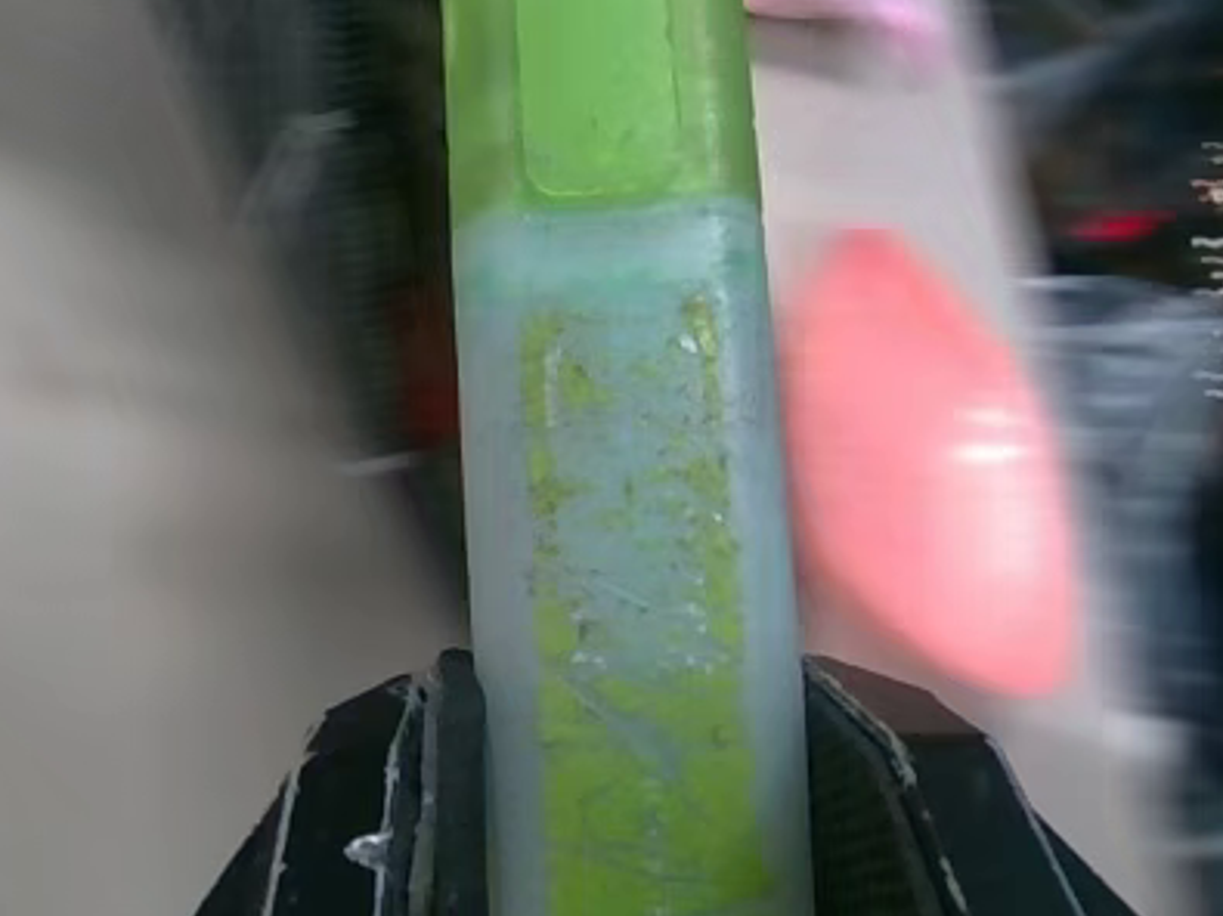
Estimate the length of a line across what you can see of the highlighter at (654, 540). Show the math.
Actual size: about 2.3 cm
Opposite edges: (469, 556), (787, 530)
Apparent size = sqrt((787 - 469)^2 + (556 - 530)^2) = 319 px
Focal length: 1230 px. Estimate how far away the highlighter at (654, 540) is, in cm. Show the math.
Distance = focal length * actual size / apparent size = 1230 * 2.3 / 319 = 8.9 cm
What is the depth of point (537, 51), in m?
0.093
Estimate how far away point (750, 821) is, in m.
0.084
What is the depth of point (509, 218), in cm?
9.2
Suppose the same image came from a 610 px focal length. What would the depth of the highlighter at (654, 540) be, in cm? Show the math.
Distance = focal length * actual size / apparent size = 610 * 2.3 / 319 = 4.4 cm
